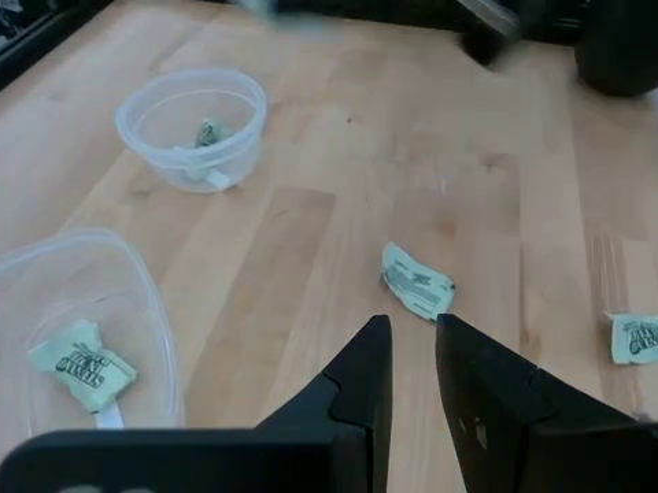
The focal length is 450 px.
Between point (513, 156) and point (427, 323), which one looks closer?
point (427, 323)

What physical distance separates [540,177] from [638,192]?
0.253 feet

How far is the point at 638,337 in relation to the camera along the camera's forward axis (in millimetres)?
251

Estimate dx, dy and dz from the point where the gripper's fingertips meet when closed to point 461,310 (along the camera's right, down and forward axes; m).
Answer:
(0.064, 0.020, 0.167)

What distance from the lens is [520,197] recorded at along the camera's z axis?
1.092 feet

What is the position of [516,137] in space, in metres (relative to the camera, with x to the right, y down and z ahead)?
(0.165, -0.096, 0.377)

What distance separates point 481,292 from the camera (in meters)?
0.282

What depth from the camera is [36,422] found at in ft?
0.817

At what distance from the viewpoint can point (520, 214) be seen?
32.2 cm

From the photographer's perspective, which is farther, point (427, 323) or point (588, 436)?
point (427, 323)

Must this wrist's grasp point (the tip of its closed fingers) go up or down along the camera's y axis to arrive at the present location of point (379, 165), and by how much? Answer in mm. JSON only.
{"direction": "up", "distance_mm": 87}

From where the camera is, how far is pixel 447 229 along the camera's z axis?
1.040 ft

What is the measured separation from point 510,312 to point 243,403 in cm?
16.9

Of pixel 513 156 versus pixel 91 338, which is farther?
pixel 513 156

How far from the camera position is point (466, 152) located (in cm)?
36.7

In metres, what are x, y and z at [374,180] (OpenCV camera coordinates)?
(0.037, -0.053, 0.352)

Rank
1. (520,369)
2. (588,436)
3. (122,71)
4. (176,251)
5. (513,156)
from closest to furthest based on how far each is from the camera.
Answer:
(588,436), (520,369), (176,251), (513,156), (122,71)

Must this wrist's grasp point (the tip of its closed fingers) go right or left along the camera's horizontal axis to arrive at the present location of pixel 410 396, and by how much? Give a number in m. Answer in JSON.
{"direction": "right", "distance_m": 0.026}

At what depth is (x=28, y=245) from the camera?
1.075 feet

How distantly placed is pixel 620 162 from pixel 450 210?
0.163 m

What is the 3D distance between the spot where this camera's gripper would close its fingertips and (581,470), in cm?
6.5

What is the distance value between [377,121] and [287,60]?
5.31 inches

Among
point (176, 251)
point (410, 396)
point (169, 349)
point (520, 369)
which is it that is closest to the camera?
point (520, 369)

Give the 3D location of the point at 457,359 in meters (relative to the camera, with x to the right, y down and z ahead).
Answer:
(0.025, 0.022, 0.085)

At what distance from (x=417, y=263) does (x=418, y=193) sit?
6.9 cm

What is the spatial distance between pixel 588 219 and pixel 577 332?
100mm

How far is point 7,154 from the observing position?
39.0cm
